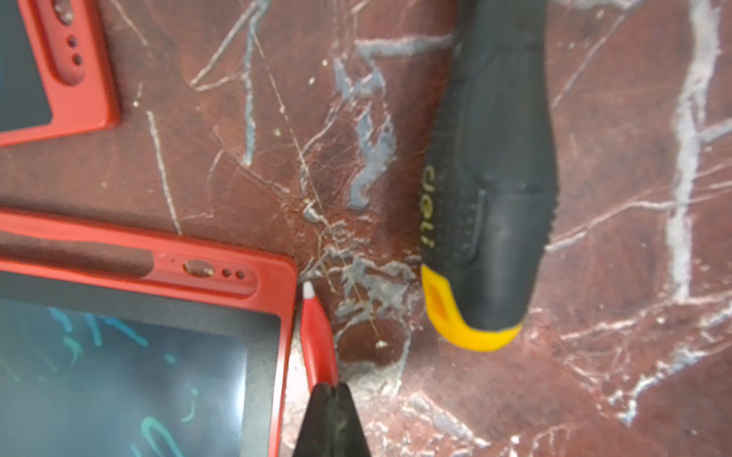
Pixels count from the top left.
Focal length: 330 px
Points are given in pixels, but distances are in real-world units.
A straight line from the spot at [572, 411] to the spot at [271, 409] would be 9.3 centimeters long.
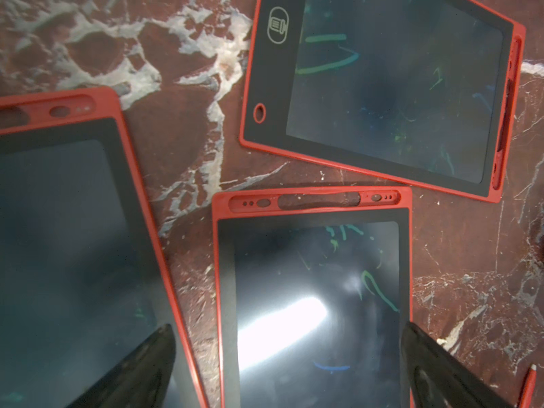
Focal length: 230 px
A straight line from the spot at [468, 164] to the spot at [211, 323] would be 22.4 centimeters long.
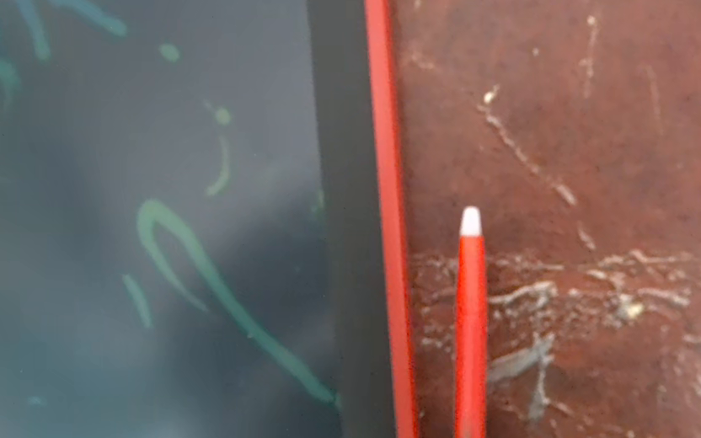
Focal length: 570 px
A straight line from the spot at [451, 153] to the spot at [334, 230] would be 2.2 centimeters long.
